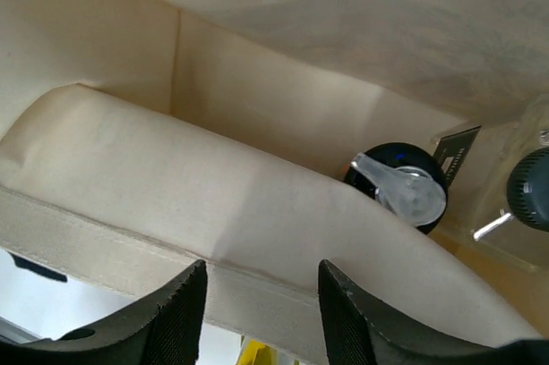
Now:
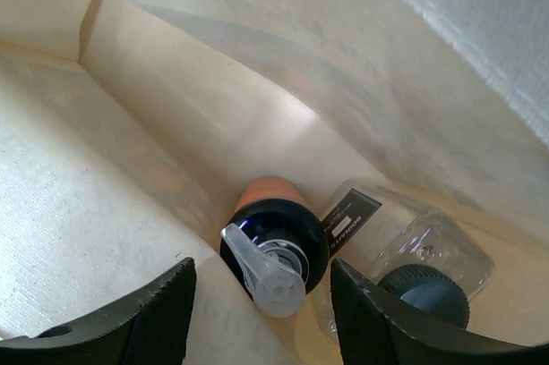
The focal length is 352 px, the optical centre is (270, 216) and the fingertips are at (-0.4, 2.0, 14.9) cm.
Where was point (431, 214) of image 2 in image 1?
[541, 99]
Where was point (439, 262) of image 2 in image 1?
out of view
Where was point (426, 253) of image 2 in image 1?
[548, 137]
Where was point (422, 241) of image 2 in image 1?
[538, 127]
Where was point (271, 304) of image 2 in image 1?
[415, 214]
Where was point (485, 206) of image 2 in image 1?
out of view
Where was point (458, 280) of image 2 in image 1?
out of view
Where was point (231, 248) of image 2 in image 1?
[365, 174]
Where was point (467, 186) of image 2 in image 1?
out of view
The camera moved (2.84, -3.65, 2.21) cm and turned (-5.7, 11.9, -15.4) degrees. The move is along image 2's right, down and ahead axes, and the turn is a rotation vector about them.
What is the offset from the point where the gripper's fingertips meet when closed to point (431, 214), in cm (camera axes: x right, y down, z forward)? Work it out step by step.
In image 1: (541, 99)
Lens distortion: small
Corrected for the turn = (541, 99) rotated by (5.7, -11.9, 15.4) degrees = (467, 138)
Shift in y = 138 − 214 = -76 px
Pixels from centre = 138 − 216 = -78 px
Depth = (focal length × move down − pixels from centre × move ahead) ÷ shift = (352 × (-3.65) − (-78) × 2.21) ÷ (-76) = (-1284.8 − (-172.38)) ÷ (-76) = -1112.42 ÷ (-76) = 14.6 cm
Right of the camera = (x − centre x) × depth ÷ focal length = (431 − 270) × 14.6 ÷ 352 = 6.7 cm
Down from the camera = (y − centre y) × depth ÷ focal length = (214 − 216) × 14.6 ÷ 352 = -0.1 cm
From the fingertips = (right, down, depth) − fingertips = (6.7, -0.1, 14.6) − (-0.4, 2.0, 14.9) = (7.1, -2.1, -0.3) cm
Between the fingers? no
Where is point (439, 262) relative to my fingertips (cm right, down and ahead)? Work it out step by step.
In image 1: out of view, so can't triangulate
Estimated depth ≈ 14.5 cm
Right of the camera = (x − centre x) × depth ÷ focal length = (439 − 270) × 14.5 ÷ 352 = 7.0 cm
Down from the camera = (y − centre y) × depth ÷ focal length = (262 − 216) × 14.5 ÷ 352 = 1.9 cm
From the fingertips = (right, down, depth) − fingertips = (7.0, 1.9, 14.5) − (-0.4, 2.0, 14.9) = (7.4, -0.1, -0.4) cm
Between the fingers? no
